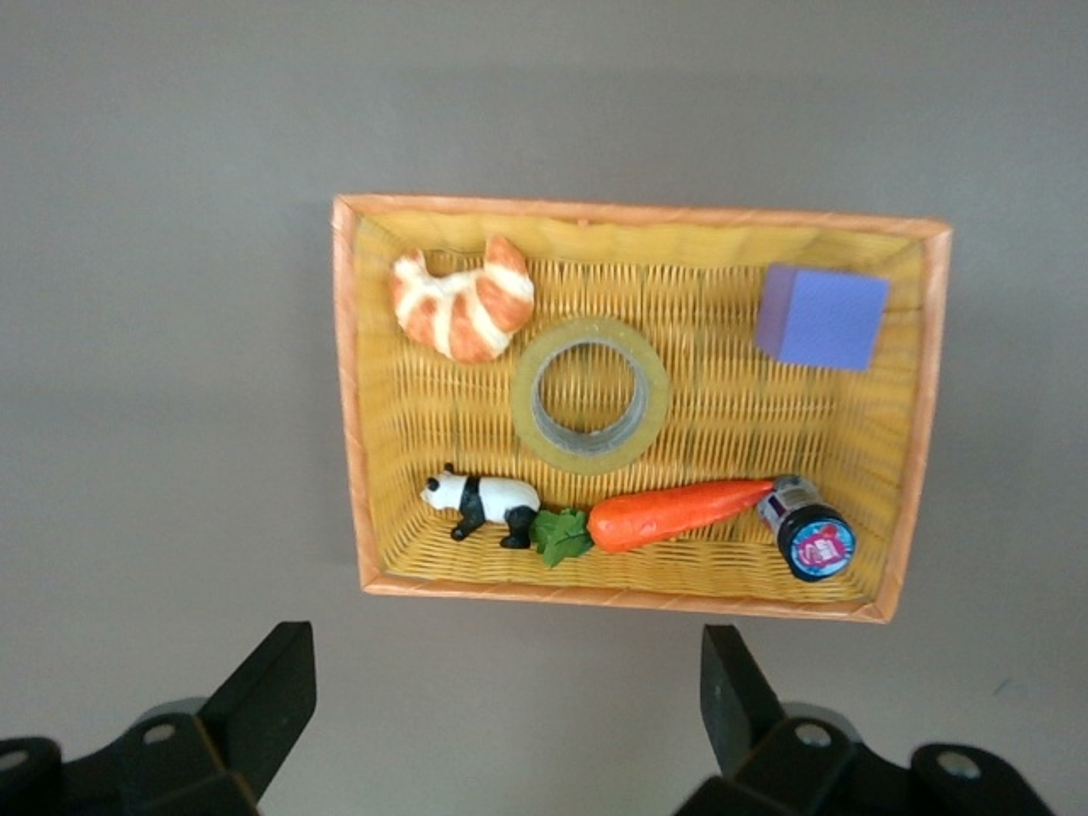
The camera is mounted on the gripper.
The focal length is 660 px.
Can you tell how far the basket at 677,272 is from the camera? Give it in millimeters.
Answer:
It's 483mm away.
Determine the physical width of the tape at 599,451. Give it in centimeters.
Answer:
My estimate is 11.0cm.
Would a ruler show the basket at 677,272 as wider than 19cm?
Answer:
yes
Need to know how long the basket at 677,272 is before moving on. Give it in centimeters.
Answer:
Somewhere around 39.7cm.
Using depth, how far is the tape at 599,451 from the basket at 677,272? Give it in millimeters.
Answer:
About 143mm, straight-line.
